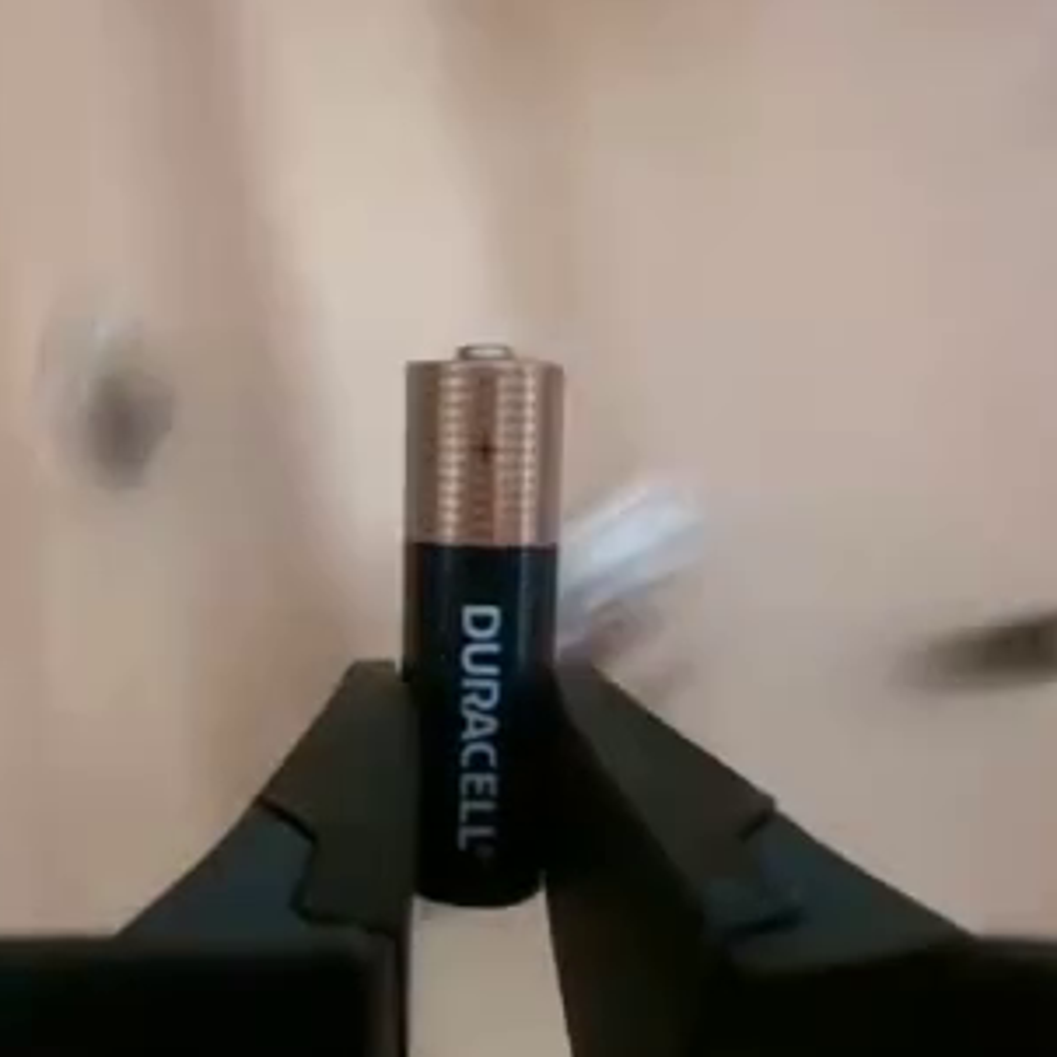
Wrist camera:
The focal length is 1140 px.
[request] Give me the width of the black-and-copper cylindrical battery, please. Report lengths in cm.
[reply] About 1.3 cm.
[request] The black-and-copper cylindrical battery: how long in cm?
[reply] About 4.6 cm.
